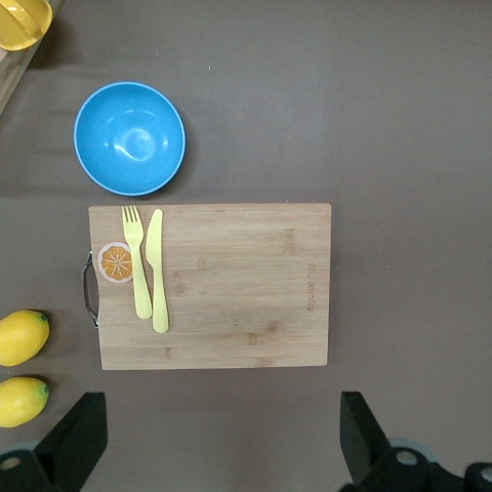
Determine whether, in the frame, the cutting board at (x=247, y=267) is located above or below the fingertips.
above
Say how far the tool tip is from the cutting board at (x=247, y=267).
39.1 centimeters
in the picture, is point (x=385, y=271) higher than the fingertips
yes
